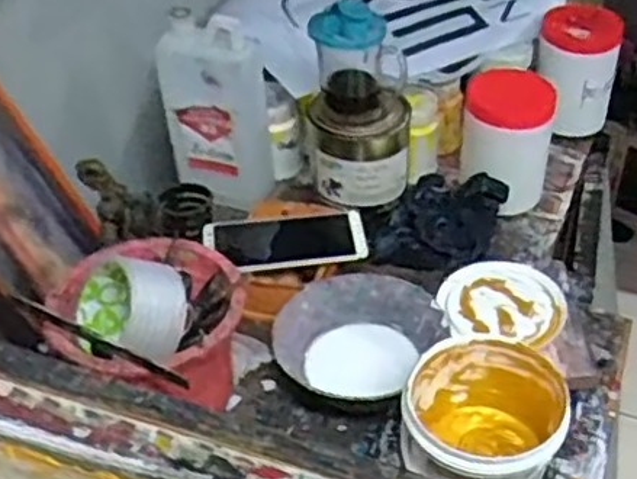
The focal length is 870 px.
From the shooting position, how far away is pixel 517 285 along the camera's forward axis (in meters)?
0.879

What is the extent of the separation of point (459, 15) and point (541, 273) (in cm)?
39.3

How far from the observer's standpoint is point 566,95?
1086 millimetres

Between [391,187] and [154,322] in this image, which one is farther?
[391,187]

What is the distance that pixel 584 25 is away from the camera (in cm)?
107.5

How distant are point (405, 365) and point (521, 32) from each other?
1.670ft

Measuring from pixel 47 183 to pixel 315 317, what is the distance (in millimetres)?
275

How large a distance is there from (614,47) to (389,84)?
0.331 metres

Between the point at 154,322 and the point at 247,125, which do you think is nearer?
the point at 154,322

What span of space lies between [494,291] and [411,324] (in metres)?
0.098

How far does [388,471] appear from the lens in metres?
0.580

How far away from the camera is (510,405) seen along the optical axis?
73.5cm

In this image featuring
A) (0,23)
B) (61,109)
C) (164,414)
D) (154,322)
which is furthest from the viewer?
(61,109)

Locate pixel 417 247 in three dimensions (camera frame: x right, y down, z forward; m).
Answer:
(0.107, 0.008, 0.939)

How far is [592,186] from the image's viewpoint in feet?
4.728

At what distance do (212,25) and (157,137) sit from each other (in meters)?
0.219

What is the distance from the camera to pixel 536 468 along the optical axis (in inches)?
24.28

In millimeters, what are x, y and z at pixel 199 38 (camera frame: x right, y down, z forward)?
(-118, -205, 952)

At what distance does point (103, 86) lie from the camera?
3.436ft

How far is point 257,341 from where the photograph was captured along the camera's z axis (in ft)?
2.934

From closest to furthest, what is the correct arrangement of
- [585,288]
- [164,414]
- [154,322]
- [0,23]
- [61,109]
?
[164,414] → [154,322] → [0,23] → [61,109] → [585,288]

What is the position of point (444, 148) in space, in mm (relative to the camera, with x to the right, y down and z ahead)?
(163, -116, 1121)
